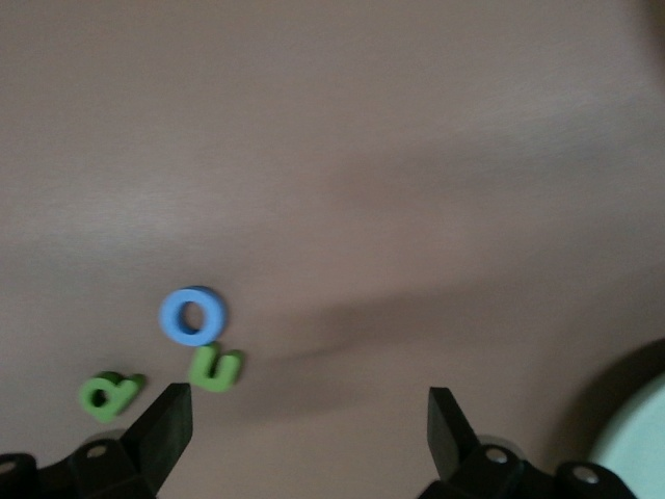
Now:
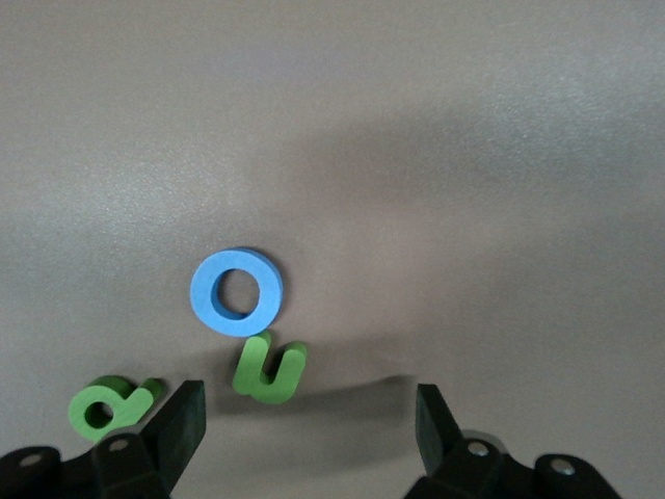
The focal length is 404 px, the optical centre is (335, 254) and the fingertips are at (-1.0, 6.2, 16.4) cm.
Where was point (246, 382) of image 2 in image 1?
[196, 376]
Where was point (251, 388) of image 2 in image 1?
[200, 380]
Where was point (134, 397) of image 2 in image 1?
[123, 386]
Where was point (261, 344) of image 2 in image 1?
[207, 352]
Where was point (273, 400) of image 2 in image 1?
[215, 389]
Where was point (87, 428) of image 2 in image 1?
[91, 407]
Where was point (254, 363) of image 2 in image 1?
[201, 363]
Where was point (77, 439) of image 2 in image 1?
[83, 415]
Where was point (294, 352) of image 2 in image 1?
[229, 357]
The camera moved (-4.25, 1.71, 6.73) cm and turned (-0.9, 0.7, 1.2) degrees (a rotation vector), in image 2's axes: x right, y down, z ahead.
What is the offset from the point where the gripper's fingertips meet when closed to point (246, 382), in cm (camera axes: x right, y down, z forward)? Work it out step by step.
Same point in image 1: (196, 376)
Lens distortion: small
Corrected for the turn = (196, 376) rotated by (0.9, -0.7, -1.2) degrees = (194, 373)
Shift in x = 194 - 246 = -52 px
Pixels from centre = 194 - 335 = -141 px
Depth = (focal length * move right - pixels from centre * move ahead) / shift = (404 * (-4.25) - (-141) * 6.73) / (-52) = (-1717 - (-948.93)) / (-52) = -768.07 / (-52) = 14.8 cm
Right of the camera = (x - centre x) * depth / focal length = (246 - 335) * 14.8 / 404 = -3.3 cm
Down from the camera = (y - centre y) * depth / focal length = (382 - 254) * 14.8 / 404 = 4.7 cm
Offset = (right, down, depth) - fingertips = (-3.3, 4.7, 14.8) - (-1.0, 6.2, 16.4) = (-2.3, -1.5, -1.6) cm
Between the fingers? maybe
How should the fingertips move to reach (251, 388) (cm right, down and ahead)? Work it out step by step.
Same point in image 1: (200, 380)
Lens distortion: small
Corrected for the turn = (200, 380) rotated by (0.9, -0.7, -1.2) degrees = (198, 376)
Shift in x = 198 - 251 = -53 px
Pixels from centre = 198 - 335 = -137 px
Depth = (focal length * move right - pixels from centre * move ahead) / shift = (404 * (-4.25) - (-137) * 6.73) / (-53) = (-1717 - (-922.01)) / (-53) = -794.99 / (-53) = 15.0 cm
Right of the camera = (x - centre x) * depth / focal length = (251 - 335) * 15.0 / 404 = -3.1 cm
Down from the camera = (y - centre y) * depth / focal length = (388 - 254) * 15.0 / 404 = 5.0 cm
Offset = (right, down, depth) - fingertips = (-3.1, 5.0, 15.0) - (-1.0, 6.2, 16.4) = (-2.1, -1.2, -1.4) cm
Between the fingers? maybe
